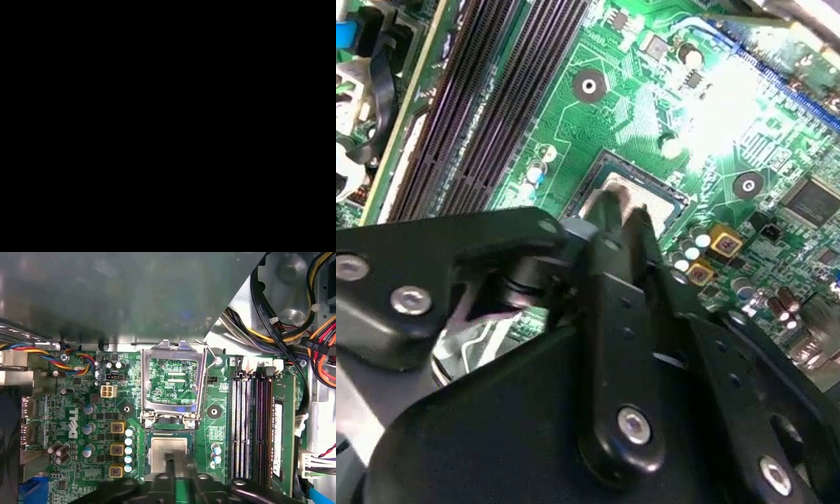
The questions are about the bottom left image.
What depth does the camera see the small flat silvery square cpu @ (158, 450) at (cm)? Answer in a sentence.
Looking through the camera, the small flat silvery square cpu @ (158, 450) is about 17.2 centimeters away.
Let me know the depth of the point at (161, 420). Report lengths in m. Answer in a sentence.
From the lens, the point at (161, 420) is about 0.177 meters away.
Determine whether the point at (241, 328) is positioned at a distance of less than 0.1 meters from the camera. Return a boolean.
False
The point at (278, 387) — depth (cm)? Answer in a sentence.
From where the picture was taken, the point at (278, 387) is about 15.9 centimeters away.
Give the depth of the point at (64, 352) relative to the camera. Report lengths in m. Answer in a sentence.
The depth of the point at (64, 352) is 0.162 meters.
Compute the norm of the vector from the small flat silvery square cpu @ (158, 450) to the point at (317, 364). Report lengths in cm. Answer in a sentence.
The 3D distance between the small flat silvery square cpu @ (158, 450) and the point at (317, 364) comes to 13.7 centimeters.
